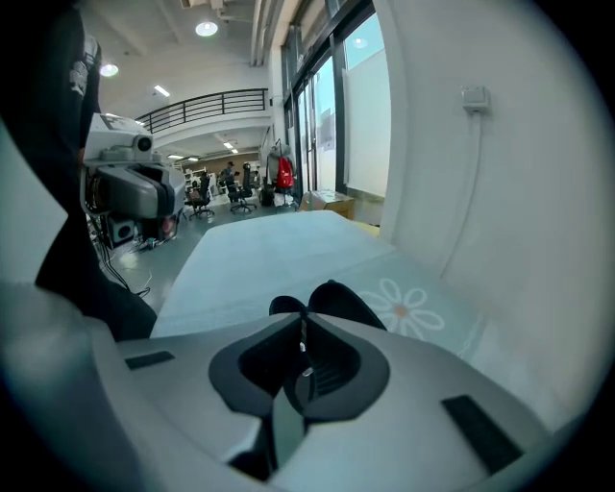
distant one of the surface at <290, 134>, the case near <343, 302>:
The surface at <290, 134>.
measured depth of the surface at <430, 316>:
183 millimetres.
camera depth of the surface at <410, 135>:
415 millimetres.
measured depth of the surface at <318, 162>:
1960 millimetres.
